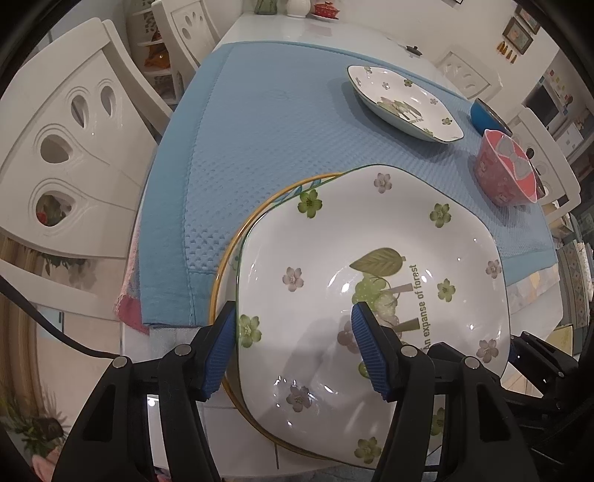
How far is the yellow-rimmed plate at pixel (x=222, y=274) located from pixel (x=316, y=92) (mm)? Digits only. 246
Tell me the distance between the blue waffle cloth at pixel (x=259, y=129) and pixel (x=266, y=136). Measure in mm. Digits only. 11
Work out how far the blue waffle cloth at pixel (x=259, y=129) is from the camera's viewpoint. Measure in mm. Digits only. 190
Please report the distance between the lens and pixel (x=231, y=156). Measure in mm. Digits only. 172
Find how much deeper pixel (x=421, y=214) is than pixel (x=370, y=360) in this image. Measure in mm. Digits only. 50
